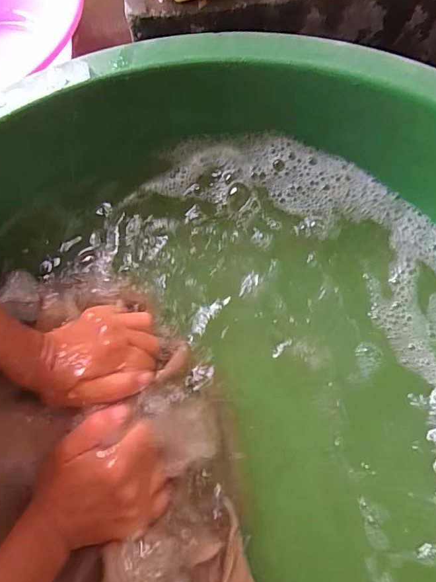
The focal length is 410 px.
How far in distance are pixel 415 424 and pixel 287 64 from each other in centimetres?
35.3

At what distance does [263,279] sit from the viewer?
43.1cm

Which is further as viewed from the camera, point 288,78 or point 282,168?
point 282,168

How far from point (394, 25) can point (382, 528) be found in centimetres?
49.9

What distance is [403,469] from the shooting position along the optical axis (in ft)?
1.262

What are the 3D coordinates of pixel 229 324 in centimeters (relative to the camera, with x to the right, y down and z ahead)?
(1.0, 2.7, 42.6)

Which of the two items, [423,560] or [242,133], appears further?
[242,133]

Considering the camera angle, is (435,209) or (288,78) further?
(435,209)

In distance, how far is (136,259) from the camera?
0.432 metres

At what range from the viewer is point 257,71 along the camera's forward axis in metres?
0.378

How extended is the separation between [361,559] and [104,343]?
272 millimetres

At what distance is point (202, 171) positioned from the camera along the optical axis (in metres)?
0.443

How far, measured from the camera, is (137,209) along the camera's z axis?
0.443 m

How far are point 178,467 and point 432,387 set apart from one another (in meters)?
0.242

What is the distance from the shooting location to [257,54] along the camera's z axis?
37.5 cm

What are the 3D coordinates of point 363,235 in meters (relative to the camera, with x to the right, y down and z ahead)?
(0.153, -0.066, 0.439)

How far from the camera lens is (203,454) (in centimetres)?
38.9

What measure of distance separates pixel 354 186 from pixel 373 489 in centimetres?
29.0

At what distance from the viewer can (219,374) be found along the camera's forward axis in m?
0.417

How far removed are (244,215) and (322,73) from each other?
159 millimetres

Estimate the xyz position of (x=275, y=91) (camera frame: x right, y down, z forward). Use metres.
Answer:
(0.057, -0.207, 0.394)
